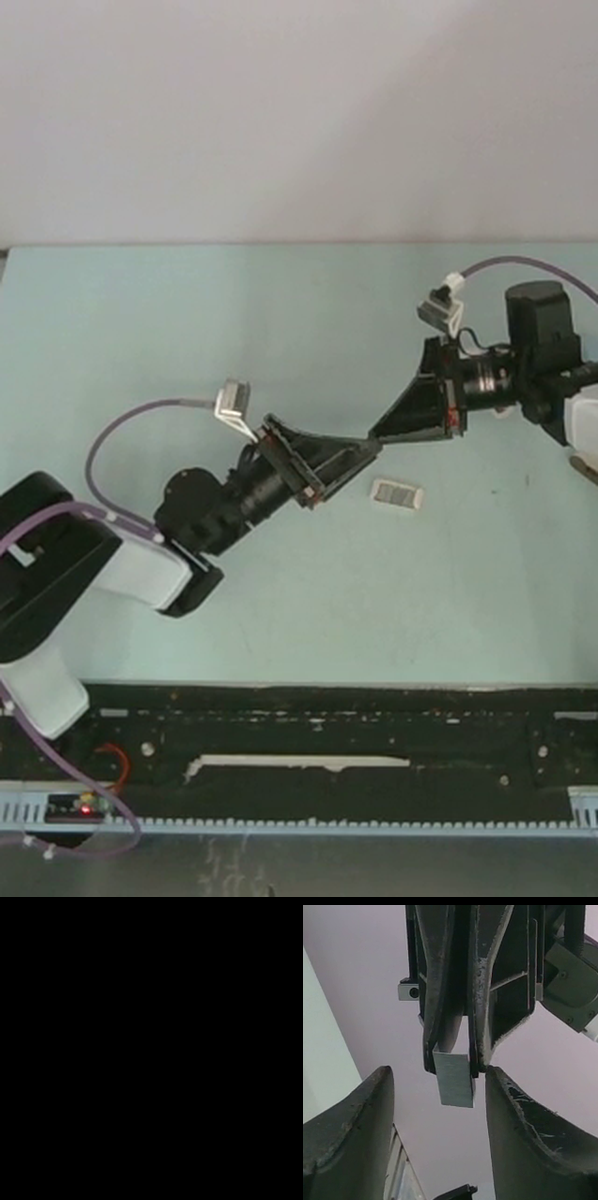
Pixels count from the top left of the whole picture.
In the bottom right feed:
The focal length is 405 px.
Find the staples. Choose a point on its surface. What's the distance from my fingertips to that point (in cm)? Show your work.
Where the fingertips would meet: pixel (438, 1074), depth: about 14.9 cm
Staples: pixel (456, 1078), depth: about 14.1 cm
Ahead = object depth - fingertip depth = 14.1 - 14.9 = -0.8 cm
Right of the fingertips: about 0.7 cm
Down from the fingertips: about 0.0 cm
Straight-line distance = sqrt(ahead^2 + right^2 + down^2) = sqrt((-0.8)^2 + 0.7^2 + 0.0^2) = 1.1 cm
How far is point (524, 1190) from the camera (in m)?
0.075
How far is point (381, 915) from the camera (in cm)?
70.1
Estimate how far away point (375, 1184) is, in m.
0.104
